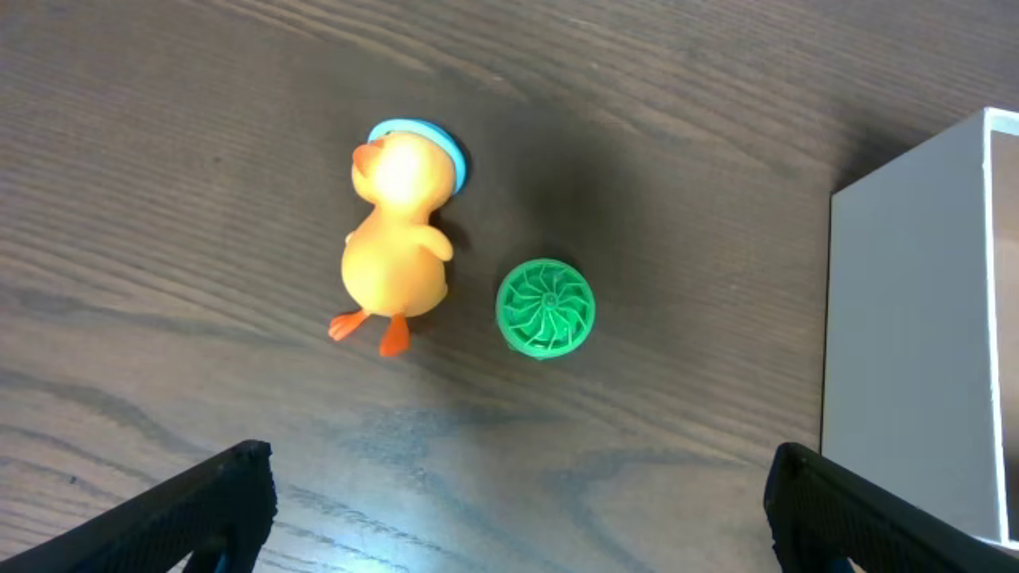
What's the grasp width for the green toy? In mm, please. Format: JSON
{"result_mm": 51}

